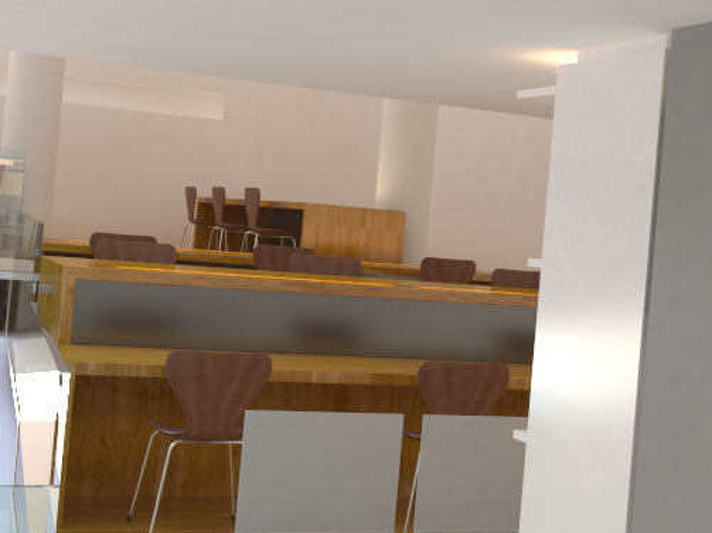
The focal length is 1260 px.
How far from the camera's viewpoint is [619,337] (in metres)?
2.09

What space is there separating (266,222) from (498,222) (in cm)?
220

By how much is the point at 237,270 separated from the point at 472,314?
3.67 ft

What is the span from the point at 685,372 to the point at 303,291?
11.8ft

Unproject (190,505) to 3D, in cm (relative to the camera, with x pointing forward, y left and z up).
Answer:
(511, 66, -96)

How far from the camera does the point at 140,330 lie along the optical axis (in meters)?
5.20

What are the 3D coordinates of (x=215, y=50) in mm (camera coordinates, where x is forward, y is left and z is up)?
(2773, 311, 481)

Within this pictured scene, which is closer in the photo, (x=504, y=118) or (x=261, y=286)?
(x=261, y=286)

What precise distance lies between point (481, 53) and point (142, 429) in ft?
10.3

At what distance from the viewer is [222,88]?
40.0 feet

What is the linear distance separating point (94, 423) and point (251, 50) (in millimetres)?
2756

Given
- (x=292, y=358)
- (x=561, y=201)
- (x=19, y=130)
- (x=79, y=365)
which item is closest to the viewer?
(x=561, y=201)

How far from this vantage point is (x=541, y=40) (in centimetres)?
223

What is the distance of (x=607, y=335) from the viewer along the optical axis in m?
2.13

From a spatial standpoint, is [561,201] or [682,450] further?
[561,201]

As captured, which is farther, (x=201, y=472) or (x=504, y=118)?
(x=504, y=118)

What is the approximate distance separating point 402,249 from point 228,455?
12.8 feet

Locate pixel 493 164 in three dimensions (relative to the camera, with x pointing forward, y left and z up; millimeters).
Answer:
(11657, -1281, 951)

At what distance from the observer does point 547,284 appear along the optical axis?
2.33 meters

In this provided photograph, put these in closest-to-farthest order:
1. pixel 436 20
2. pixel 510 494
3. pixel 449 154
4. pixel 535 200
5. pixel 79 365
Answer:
pixel 436 20 < pixel 510 494 < pixel 79 365 < pixel 535 200 < pixel 449 154

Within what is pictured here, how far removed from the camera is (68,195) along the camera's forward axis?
38.5 feet

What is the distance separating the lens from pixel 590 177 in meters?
2.21

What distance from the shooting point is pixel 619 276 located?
2.10m
